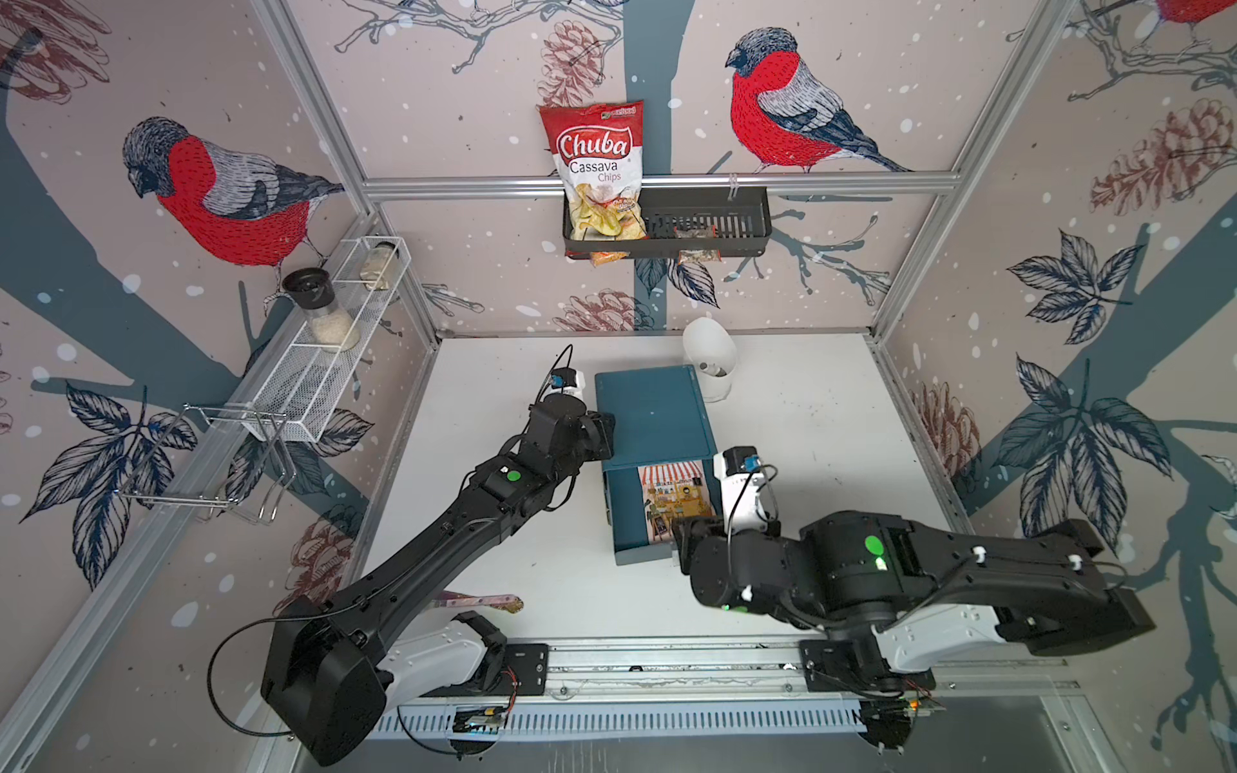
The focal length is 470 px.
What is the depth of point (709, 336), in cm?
103.3
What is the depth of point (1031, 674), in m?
0.737
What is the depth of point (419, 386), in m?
1.188
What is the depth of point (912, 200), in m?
1.014
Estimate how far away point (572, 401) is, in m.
0.616
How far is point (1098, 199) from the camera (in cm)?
67.9
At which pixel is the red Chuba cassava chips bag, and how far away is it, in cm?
(598, 145), 82.2 cm
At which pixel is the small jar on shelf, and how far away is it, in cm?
(375, 274), 84.3 cm
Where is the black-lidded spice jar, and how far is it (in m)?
(333, 328), 0.741 m
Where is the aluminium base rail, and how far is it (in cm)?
(740, 661), 75.7 cm
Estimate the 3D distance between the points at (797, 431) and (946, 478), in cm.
32.1
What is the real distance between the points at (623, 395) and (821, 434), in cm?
51.9
